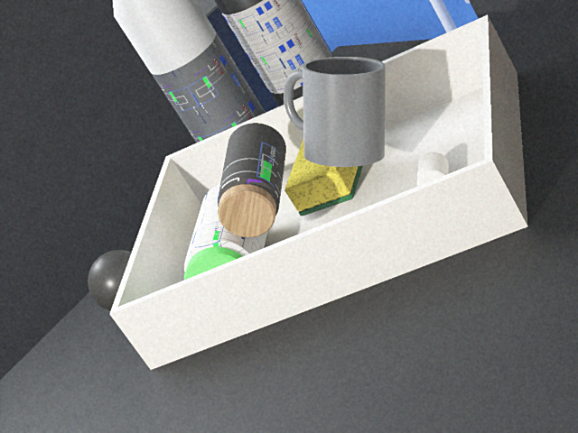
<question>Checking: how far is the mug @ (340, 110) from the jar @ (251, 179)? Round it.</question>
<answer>0.1 m.</answer>
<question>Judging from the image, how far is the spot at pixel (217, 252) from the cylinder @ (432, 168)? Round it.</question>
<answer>0.2 m.</answer>
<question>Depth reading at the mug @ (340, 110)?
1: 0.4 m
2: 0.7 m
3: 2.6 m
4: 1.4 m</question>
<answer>4: 1.4 m</answer>
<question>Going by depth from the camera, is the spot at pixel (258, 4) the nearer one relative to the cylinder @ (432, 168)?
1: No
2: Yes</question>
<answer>1: No</answer>
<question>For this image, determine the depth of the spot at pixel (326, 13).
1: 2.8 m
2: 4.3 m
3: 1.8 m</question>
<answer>2: 4.3 m</answer>
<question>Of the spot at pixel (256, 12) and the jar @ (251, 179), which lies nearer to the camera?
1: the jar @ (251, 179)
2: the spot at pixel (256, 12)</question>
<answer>1: the jar @ (251, 179)</answer>
